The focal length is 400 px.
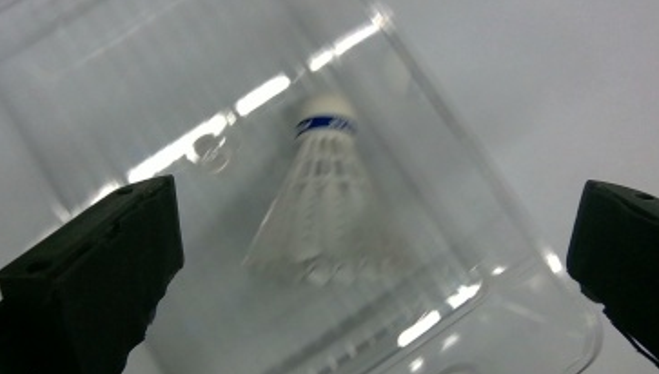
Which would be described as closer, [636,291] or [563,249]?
[636,291]

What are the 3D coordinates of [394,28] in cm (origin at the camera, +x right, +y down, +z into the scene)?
(3.2, -7.8, 19.0)

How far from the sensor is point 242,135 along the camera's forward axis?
0.187 m

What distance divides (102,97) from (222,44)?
0.204 feet

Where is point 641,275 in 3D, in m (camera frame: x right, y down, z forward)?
(0.057, 0.016, 0.071)

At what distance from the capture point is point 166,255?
0.084 meters

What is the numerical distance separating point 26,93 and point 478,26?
0.724 feet

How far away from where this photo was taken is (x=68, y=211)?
0.609 ft

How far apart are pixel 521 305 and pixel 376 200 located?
0.085 m

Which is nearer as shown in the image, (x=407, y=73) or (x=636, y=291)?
(x=636, y=291)

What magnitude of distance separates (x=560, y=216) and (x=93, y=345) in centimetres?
19.3

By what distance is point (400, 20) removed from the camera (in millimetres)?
190

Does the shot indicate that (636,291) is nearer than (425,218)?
Yes

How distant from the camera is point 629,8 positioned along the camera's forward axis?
19.1 cm

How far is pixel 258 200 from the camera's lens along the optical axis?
186 millimetres

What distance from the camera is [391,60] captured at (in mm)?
189

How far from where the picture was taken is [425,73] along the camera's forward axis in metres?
0.189

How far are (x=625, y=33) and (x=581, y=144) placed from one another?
61mm

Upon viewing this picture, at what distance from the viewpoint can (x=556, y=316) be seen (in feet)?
0.604

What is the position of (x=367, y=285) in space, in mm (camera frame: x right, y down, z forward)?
(18, 46, 184)
